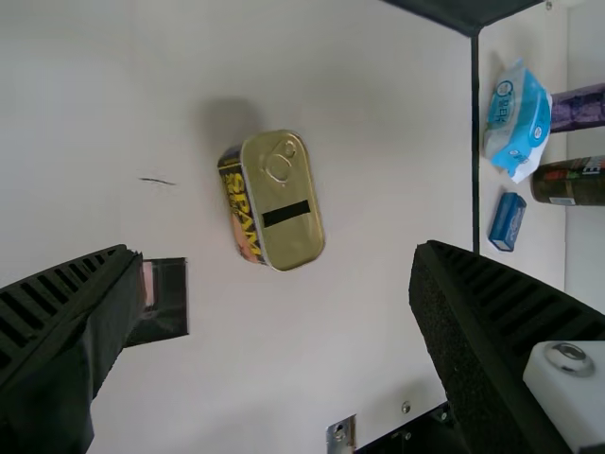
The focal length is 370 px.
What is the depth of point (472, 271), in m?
0.096
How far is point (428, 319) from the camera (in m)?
0.100
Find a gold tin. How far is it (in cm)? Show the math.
Location: (283, 200)
Edges: (256, 134), (288, 270)
Apparent size = √((288 − 256)² + (270 − 134)²) = 140 px
Real size ≈ 9.6 cm
Depth = focal length × real size ÷ apparent size = 370 × 9.6 ÷ 140 = 25.4 cm
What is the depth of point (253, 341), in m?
0.305
